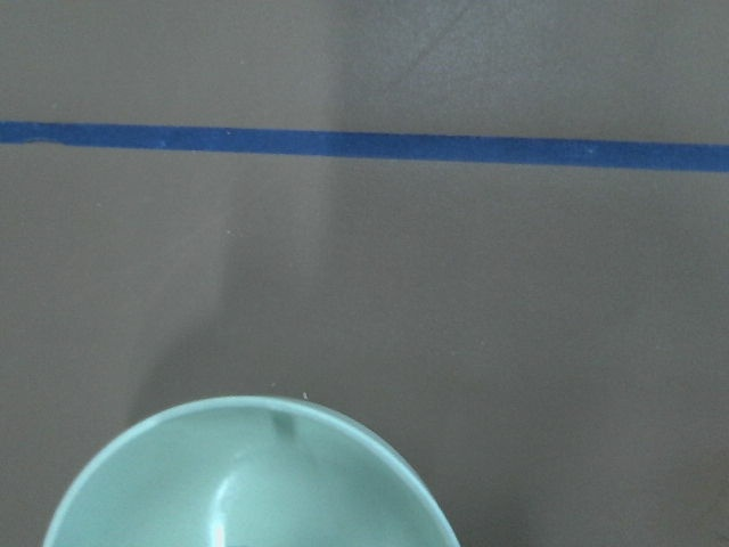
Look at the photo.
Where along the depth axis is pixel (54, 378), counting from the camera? 22.3 centimetres
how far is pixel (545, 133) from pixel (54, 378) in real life 22.4 centimetres
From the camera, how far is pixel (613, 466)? 19.4 centimetres
